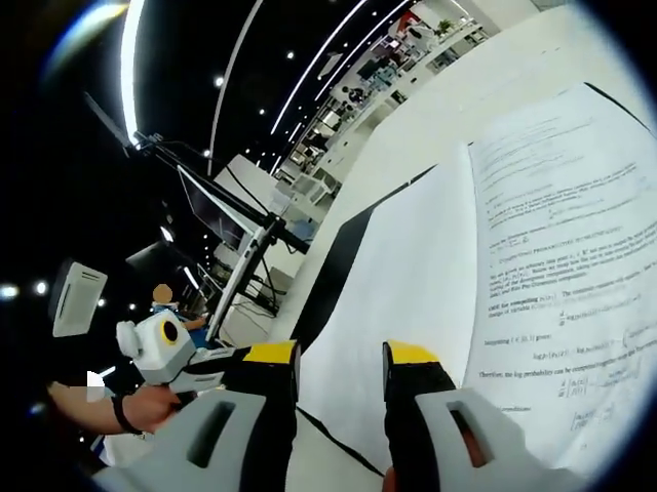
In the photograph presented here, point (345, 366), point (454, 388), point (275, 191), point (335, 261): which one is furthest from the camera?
point (275, 191)

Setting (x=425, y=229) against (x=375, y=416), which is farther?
(x=425, y=229)

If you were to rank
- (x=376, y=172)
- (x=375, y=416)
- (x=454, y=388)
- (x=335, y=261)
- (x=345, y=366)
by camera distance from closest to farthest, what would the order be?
(x=454, y=388) → (x=375, y=416) → (x=345, y=366) → (x=335, y=261) → (x=376, y=172)

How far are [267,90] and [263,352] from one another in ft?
16.27

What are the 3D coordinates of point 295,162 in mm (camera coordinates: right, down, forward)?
(-1020, -2161, 4907)

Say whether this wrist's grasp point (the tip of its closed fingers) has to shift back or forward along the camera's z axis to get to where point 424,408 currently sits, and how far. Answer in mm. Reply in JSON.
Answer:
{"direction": "back", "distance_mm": 73}

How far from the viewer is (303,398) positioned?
0.632 feet

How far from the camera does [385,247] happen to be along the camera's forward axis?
24.2 cm

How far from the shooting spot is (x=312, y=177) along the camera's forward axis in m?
3.05

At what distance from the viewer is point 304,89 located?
447.2cm

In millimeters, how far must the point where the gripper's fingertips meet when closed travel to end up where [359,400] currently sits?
52

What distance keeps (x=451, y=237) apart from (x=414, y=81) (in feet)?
7.32

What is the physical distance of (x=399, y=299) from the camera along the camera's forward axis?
170 mm

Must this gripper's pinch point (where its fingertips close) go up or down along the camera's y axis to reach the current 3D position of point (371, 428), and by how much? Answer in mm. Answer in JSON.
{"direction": "down", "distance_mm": 57}

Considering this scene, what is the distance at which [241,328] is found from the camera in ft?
4.93

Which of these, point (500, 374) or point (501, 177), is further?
point (501, 177)

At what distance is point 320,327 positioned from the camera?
0.27 meters

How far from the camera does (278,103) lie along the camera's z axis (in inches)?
161.30

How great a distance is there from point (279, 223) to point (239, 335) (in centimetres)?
134.4

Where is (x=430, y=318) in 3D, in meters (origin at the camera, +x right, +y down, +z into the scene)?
(0.062, 0.045, 0.130)

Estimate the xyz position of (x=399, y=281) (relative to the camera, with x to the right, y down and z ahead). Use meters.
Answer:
(0.055, 0.027, 0.185)

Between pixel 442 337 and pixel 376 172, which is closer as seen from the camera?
pixel 442 337

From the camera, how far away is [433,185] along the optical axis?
0.22 metres

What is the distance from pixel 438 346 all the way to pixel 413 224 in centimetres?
13.7

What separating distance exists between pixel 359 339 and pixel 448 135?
12.07 inches

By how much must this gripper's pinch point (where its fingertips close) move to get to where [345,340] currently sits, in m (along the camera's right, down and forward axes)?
(0.004, 0.026, 0.075)

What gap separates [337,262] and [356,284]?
9.9cm
